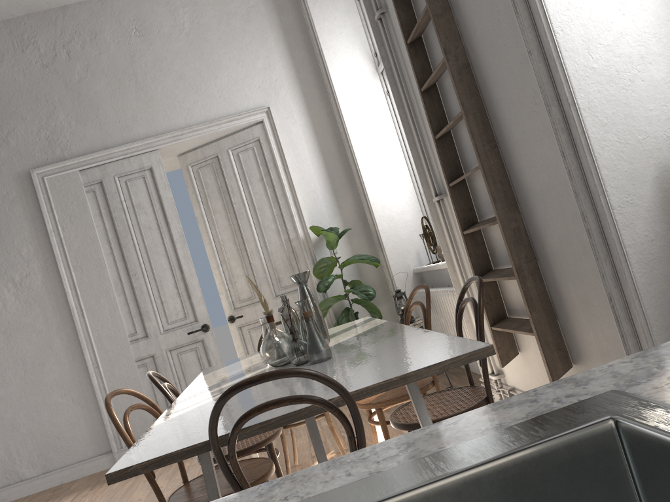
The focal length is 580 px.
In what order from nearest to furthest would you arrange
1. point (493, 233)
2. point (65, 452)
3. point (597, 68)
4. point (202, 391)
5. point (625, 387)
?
point (625, 387), point (597, 68), point (202, 391), point (493, 233), point (65, 452)

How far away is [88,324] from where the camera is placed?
5.53 meters

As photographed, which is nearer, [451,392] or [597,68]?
[597,68]

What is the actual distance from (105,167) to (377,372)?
4.76m

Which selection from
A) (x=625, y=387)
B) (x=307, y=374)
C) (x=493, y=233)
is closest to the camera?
(x=625, y=387)

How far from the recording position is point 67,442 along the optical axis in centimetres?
545

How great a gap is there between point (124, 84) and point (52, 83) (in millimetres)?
681

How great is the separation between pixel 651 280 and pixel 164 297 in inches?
183

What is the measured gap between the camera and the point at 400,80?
3487 millimetres

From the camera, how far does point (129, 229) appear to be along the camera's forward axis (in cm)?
566

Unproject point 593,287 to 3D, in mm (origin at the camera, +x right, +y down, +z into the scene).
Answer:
(955, 116, 2146)

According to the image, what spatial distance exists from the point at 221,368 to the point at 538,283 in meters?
1.85

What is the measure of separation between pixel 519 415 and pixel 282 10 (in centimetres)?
614

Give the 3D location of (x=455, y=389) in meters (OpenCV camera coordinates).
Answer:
(0.54, 0.60, 2.61)

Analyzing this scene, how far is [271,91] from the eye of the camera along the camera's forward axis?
588cm

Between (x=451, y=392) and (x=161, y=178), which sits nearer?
(x=451, y=392)

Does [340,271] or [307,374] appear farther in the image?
[340,271]

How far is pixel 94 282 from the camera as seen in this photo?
558 centimetres

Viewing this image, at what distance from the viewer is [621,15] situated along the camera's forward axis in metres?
1.95

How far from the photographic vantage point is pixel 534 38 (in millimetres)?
1995

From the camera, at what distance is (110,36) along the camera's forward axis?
5752 millimetres

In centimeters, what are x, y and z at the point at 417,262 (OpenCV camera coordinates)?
(79, 6, 555)

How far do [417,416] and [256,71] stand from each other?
4.70 metres
